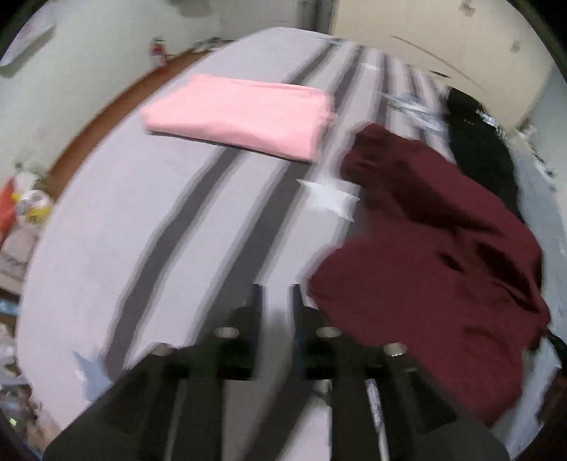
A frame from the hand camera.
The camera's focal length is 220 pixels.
Question: I'd like the distance from the camera to the surface at (272, 98). [centimetres] Answer in JSON.
Answer: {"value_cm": 29}

Question: Find the depth of the striped bed sheet at (141, 212). [centimetres] Answer in JSON.
Answer: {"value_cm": 24}

Question: For the log: distance between the striped bed sheet at (141, 212) and the folded pink cloth at (241, 113) in centimetres? Answer in JSON.
Answer: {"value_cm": 19}

